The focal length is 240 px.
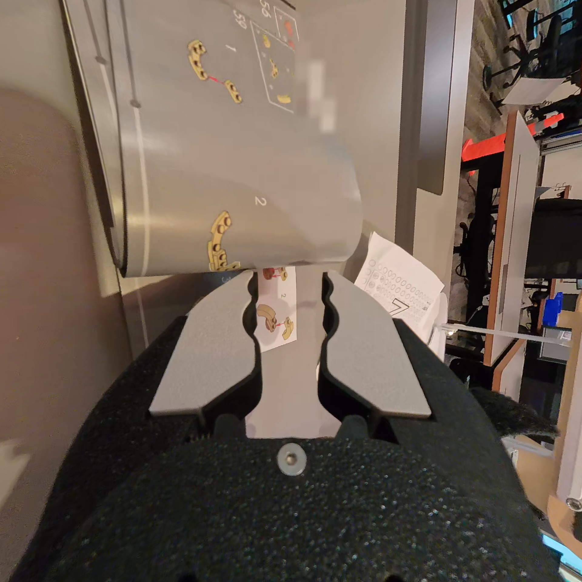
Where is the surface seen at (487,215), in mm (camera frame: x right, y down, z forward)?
(1063, -407, 1318)

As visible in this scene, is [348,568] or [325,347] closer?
[348,568]

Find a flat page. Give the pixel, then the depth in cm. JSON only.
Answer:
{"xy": [277, 312], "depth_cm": 17.6}

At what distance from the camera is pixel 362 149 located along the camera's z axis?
22.4 cm

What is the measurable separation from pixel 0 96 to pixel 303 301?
0.174 metres

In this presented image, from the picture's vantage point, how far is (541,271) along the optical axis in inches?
71.95

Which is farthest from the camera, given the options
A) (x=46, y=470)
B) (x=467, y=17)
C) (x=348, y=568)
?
(x=467, y=17)

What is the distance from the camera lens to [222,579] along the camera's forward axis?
3.6 cm

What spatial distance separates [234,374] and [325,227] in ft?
0.326

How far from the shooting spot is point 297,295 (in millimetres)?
187

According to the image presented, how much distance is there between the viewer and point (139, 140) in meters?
0.085

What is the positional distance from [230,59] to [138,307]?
134 mm

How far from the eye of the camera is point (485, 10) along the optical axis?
8.629 feet

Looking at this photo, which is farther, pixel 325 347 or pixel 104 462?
pixel 325 347

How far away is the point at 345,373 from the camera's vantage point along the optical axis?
0.072 metres

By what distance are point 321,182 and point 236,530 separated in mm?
143

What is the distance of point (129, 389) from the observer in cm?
6.6

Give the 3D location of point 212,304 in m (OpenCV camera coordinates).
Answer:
(-0.032, 0.005, 0.100)
